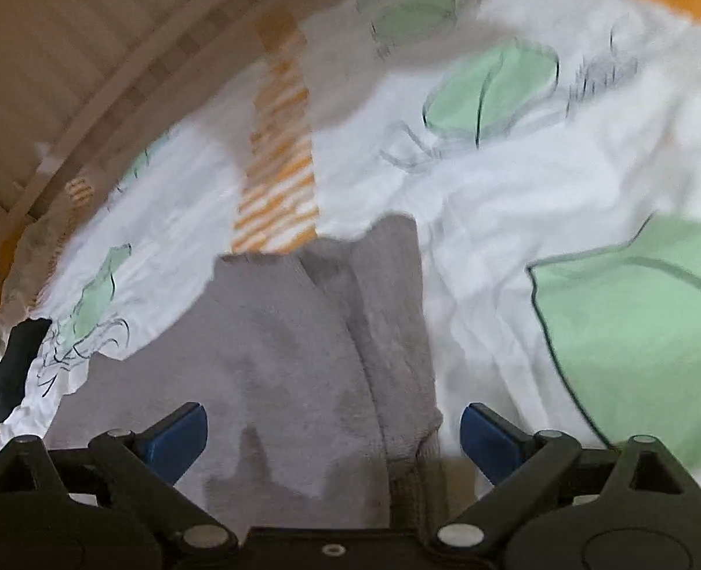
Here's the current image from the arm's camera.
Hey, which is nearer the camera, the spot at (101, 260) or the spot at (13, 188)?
spot at (101, 260)
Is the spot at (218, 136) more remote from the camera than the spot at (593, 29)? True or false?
True.
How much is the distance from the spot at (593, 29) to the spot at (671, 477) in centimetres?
30.9
